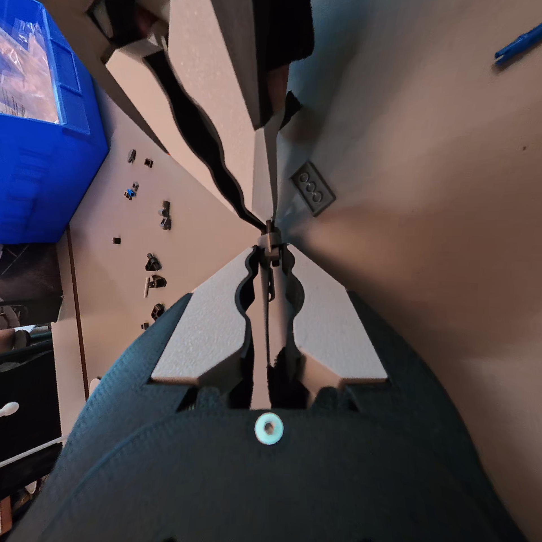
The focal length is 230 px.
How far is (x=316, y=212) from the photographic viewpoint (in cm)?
14.0

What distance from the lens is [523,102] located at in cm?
9.1

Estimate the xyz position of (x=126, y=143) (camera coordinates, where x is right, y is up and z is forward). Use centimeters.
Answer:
(-17.8, 15.7, 28.0)

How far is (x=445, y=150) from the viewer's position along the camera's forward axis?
10.5cm

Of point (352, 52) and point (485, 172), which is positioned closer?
point (485, 172)

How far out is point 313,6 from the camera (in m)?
0.14

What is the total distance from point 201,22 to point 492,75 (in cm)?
11.8

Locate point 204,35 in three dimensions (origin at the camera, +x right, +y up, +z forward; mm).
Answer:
(-21, 76, 73)

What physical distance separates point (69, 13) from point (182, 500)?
15.8cm

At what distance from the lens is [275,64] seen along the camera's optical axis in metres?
0.09

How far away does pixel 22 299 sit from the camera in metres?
0.39

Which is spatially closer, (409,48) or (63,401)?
(409,48)

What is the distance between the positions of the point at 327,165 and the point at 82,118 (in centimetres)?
31.7

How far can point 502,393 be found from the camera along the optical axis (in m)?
0.10

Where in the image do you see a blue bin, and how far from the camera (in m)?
[35, 146], 0.260 m

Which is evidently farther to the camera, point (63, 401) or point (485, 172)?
point (63, 401)

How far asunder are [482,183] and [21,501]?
192.9 cm

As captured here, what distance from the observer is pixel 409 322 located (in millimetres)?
115
